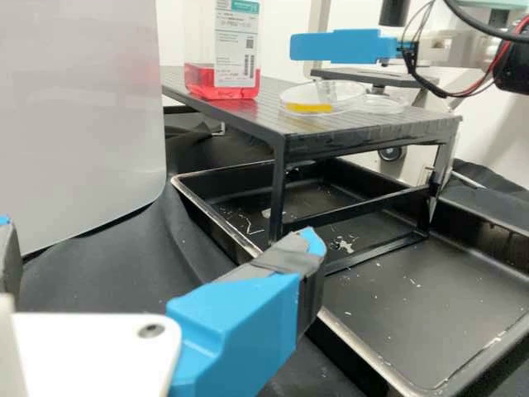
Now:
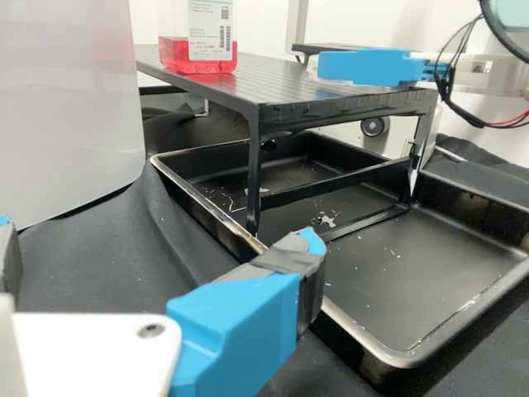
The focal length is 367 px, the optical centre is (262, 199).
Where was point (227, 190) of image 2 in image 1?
[245, 211]
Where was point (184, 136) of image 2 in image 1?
[202, 155]
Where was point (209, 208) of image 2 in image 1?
[229, 231]
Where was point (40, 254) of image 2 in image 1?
[63, 273]
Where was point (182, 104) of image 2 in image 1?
[199, 123]
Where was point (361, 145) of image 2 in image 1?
[378, 169]
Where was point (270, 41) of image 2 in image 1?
[287, 64]
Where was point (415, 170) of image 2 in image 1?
[434, 198]
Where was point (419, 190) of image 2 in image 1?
[437, 217]
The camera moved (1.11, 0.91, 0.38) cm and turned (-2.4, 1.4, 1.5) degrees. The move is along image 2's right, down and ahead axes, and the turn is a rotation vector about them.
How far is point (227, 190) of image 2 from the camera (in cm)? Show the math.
Match in image 1: (245, 211)
Lens distortion: small
Corrected for the turn = (245, 211) rotated by (2.4, -1.4, -1.5) degrees = (236, 196)
Parallax in x = 236 - 227 = 9 px, too small to triangulate
Estimated depth ≈ 50.7 cm
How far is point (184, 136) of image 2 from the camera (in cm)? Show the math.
Match in image 1: (202, 155)
Lens distortion: small
Corrected for the turn = (202, 155) rotated by (2.4, -1.4, -1.5) degrees = (191, 141)
Parallax in x = 191 - 184 = 7 px, too small to triangulate
Estimated depth ≈ 74.4 cm
